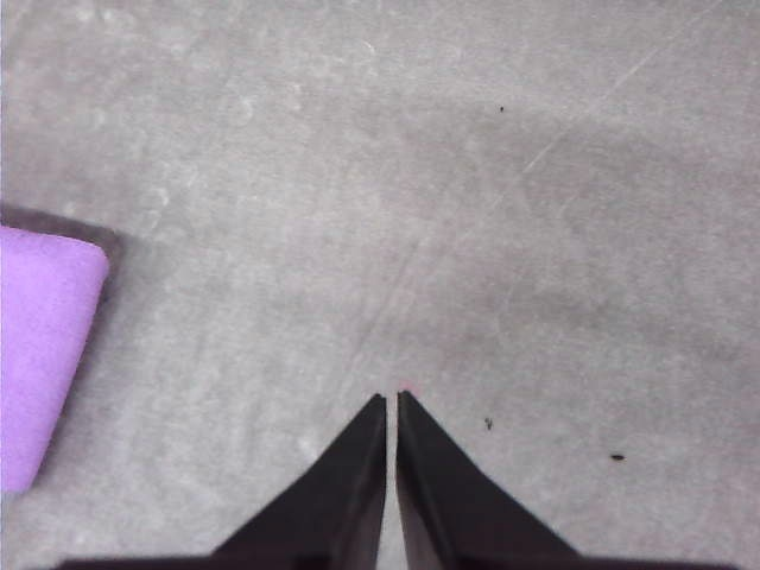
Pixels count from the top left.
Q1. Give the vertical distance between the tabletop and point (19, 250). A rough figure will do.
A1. 3cm

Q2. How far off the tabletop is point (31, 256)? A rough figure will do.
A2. 3cm

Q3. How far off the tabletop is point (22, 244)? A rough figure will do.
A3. 3cm

